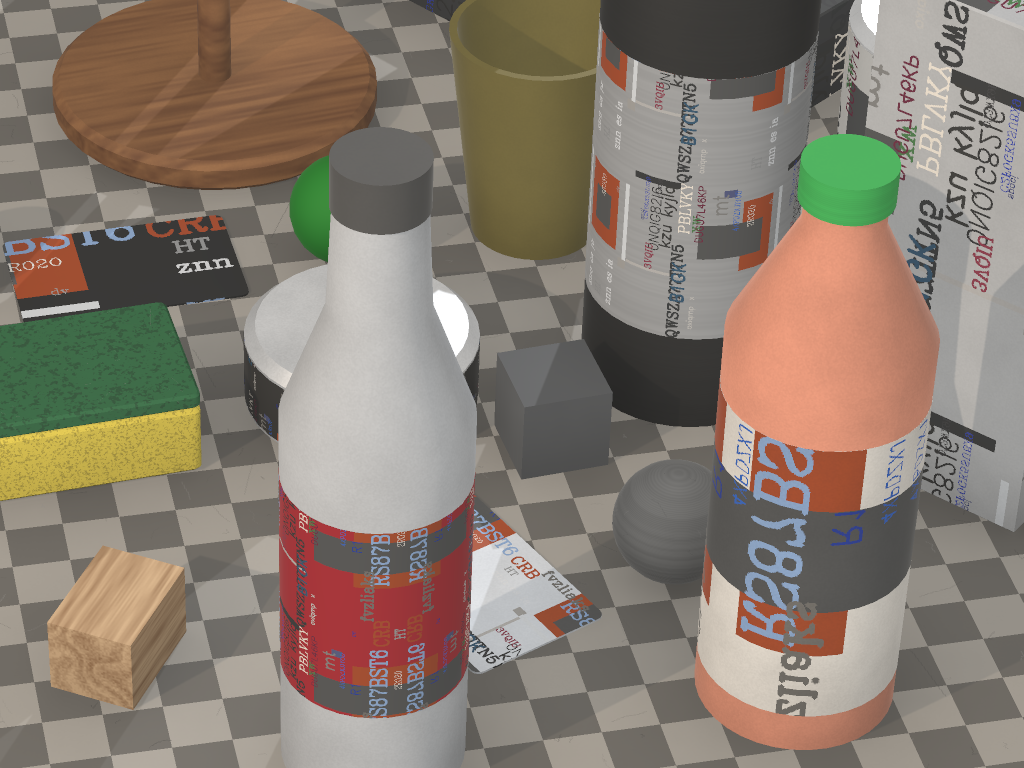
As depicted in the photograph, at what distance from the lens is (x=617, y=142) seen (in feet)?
4.118

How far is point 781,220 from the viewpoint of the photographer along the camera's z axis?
4.177 ft

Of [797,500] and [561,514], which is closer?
[797,500]

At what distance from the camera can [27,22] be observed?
1.515 meters

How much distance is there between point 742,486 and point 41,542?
0.871 ft

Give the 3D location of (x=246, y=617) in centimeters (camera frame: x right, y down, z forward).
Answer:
(-9.0, 7.9, 122.2)

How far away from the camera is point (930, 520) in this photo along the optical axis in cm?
127.5

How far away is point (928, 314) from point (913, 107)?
117 millimetres

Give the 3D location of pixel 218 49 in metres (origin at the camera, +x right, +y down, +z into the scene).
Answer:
(-0.118, -0.134, 1.449)

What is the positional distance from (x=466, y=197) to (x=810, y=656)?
33.4 centimetres

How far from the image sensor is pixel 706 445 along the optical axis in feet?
4.280

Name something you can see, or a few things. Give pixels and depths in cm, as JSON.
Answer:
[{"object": "cup", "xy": [527, 120], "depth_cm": 134.3}, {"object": "block", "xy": [117, 627], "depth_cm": 117.4}]

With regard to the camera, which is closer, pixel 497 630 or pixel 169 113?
pixel 497 630

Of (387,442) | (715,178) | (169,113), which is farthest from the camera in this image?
(169,113)

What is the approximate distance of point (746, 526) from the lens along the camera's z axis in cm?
113.4

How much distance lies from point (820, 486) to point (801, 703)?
0.297 feet

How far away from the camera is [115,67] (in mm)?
1464

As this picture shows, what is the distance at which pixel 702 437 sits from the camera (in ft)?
4.292
